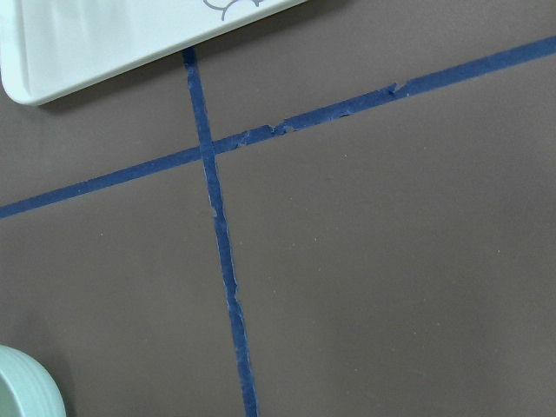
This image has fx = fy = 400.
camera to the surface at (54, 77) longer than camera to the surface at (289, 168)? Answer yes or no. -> Yes.
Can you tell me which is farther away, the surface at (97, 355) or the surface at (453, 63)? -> The surface at (97, 355).
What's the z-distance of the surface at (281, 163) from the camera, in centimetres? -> 26.8 cm.
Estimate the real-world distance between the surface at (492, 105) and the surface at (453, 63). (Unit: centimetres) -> 3.4 cm.
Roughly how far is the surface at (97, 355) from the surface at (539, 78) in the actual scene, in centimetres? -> 34.5 cm.
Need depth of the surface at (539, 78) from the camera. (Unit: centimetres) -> 22.5 cm.
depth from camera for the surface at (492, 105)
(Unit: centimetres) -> 23.1 cm.
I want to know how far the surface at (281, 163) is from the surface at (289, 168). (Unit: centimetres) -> 0.7 cm.
